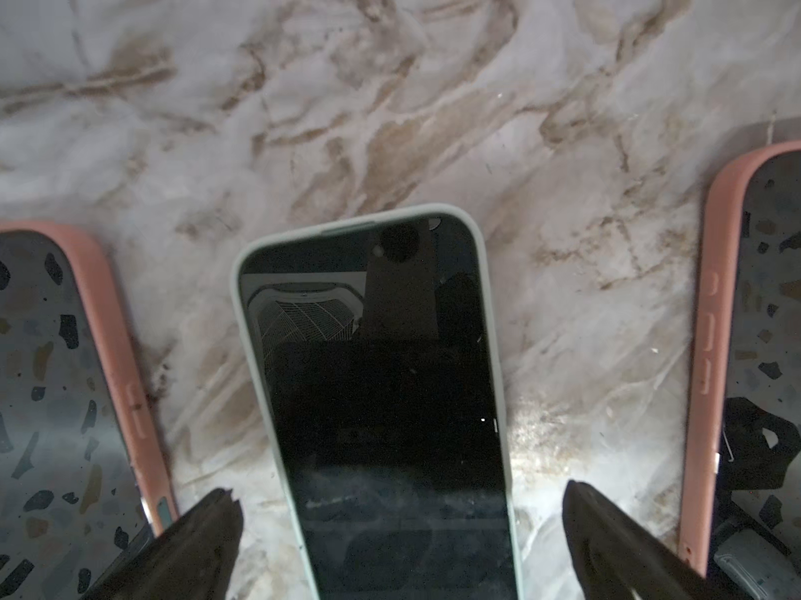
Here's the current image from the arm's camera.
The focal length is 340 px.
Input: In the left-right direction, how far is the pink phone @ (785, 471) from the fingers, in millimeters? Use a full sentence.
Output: The side-to-side move that centers the gripper on the pink phone @ (785, 471) is 126 millimeters right.
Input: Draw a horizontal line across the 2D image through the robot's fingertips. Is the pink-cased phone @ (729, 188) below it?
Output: No.
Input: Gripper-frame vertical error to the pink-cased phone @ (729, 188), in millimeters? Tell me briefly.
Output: Move 74 millimeters up.
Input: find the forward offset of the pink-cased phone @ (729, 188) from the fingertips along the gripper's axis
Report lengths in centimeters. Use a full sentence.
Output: Depth-wise, along the approach, the pink-cased phone @ (729, 188) lies in front of the fingers by 3.9 centimeters.
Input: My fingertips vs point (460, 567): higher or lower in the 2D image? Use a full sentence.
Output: The fingertips are higher in the 2D image.
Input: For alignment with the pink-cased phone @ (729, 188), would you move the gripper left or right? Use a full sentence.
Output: Relative to the gripper, the pink-cased phone @ (729, 188) is on the right.
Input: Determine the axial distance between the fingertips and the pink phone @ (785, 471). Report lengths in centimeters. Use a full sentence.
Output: In the pointing direction, the distance still to close between the jaws and the pink phone @ (785, 471) is 1.4 centimeters.
